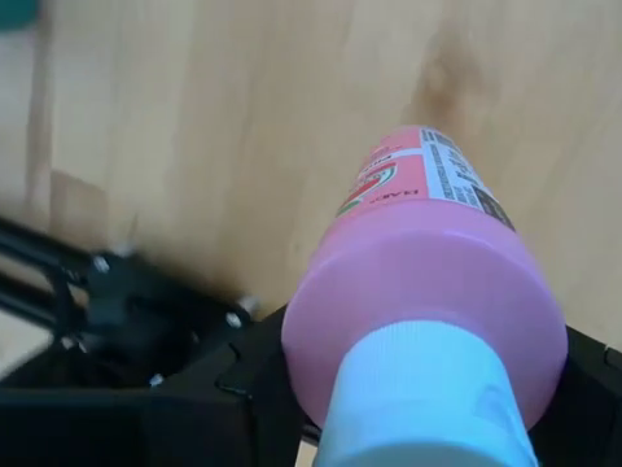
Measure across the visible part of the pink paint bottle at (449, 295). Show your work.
Physical span ≈ 4.2 cm
Endpoints: (294, 296), (551, 295)
Apparent span = √((551 - 294)² + (296 - 295)²) = 257 px
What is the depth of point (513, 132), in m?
0.239
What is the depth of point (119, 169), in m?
0.301
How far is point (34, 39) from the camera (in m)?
0.279
